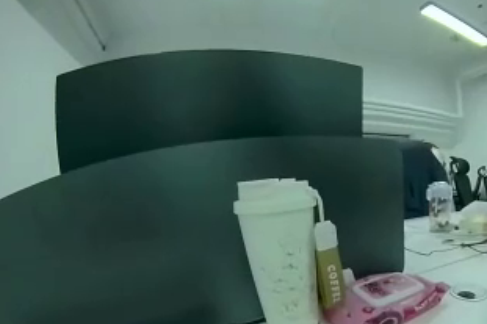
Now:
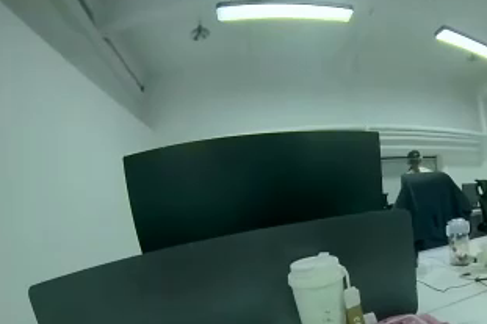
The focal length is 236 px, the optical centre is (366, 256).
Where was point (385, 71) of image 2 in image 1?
[365, 43]
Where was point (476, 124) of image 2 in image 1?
[452, 106]
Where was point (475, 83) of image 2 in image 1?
[455, 65]
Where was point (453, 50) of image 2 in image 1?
[437, 28]
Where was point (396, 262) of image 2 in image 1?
[381, 205]
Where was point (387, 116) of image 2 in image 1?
hidden
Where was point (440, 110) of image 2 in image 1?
[418, 88]
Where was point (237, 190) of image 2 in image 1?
[184, 114]
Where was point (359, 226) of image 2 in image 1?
[336, 153]
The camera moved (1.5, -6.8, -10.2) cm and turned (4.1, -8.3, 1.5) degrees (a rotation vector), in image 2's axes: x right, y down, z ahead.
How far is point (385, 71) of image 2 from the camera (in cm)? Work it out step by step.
Same point in image 1: (365, 43)
Lens distortion: too large to triangulate
Estimated depth ≈ 281.2 cm
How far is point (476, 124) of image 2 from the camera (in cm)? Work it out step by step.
Same point in image 1: (452, 106)
Lens distortion: too large to triangulate
Estimated depth ≈ 338.3 cm
